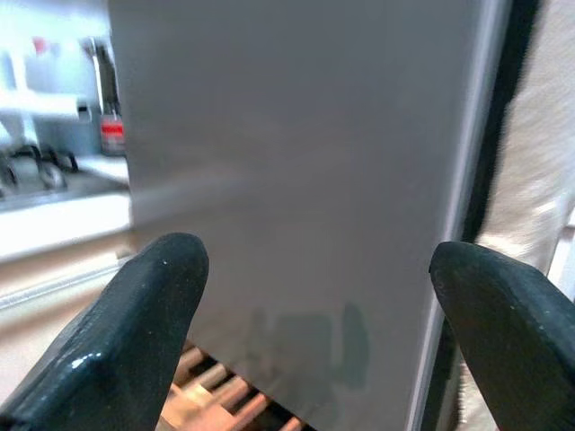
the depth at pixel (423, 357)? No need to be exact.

27 centimetres.

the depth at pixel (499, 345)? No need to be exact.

7 centimetres.

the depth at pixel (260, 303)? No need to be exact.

37 centimetres.

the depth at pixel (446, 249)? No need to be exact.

10 centimetres.

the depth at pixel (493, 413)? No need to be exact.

7 centimetres.

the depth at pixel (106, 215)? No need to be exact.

49 centimetres.

